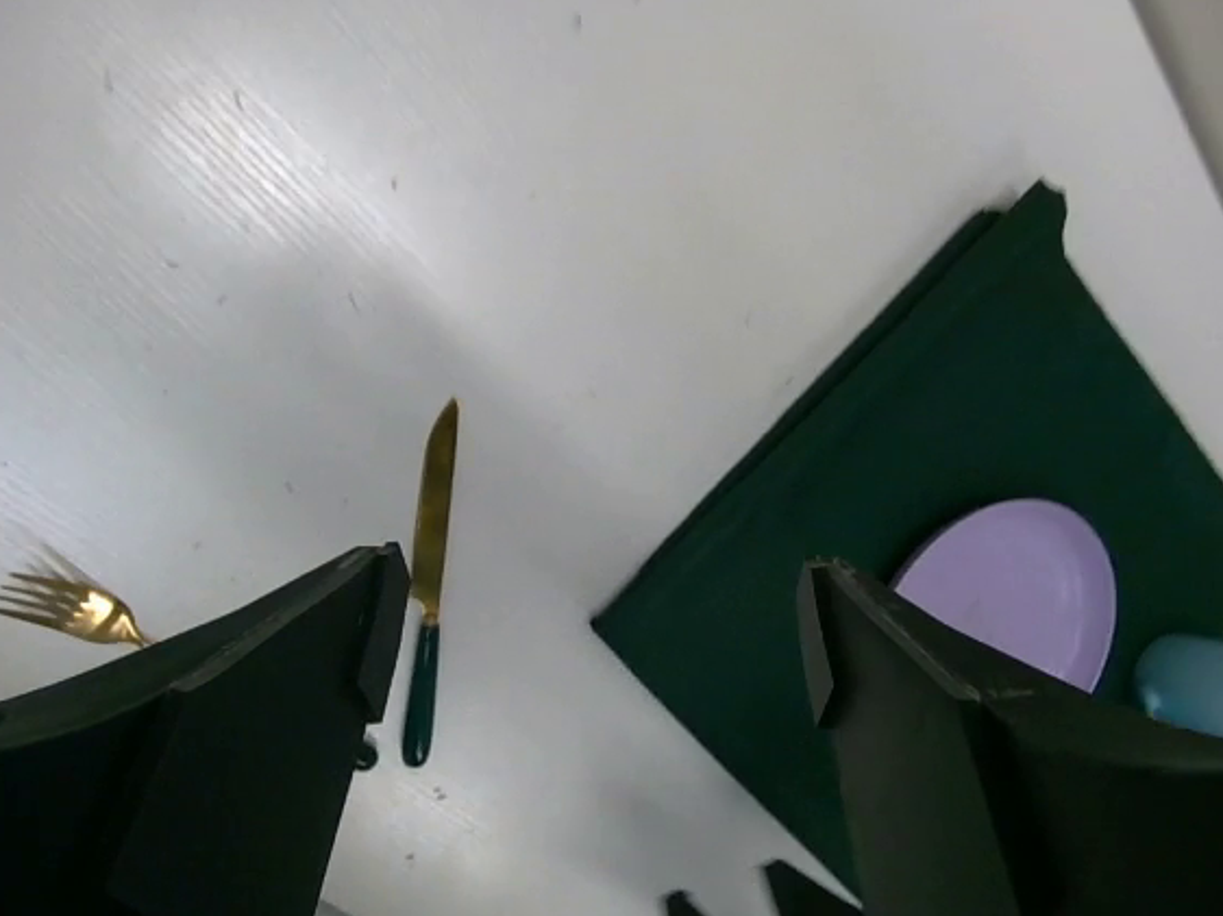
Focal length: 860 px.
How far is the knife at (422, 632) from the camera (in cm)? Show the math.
Actual size ≈ 19.1 cm
Opposite edges: (412, 766), (441, 409)
Size in pixels = sqrt((441 - 412)^2 + (766 - 409)^2) = 358 px
Depth = focal length * actual size / size in pixels = 860 * 19.1 / 358 = 45.9 cm
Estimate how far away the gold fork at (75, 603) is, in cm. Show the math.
Actual size ≈ 2.8 cm
Opposite edges: (66, 634), (83, 576)
Size in pixels = sqrt((83 - 66)^2 + (634 - 576)^2) = 60 px
Depth = focal length * actual size / size in pixels = 860 * 2.8 / 60 = 40.1 cm
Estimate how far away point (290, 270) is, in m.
0.383
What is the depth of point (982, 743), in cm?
7.7
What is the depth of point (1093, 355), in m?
0.544
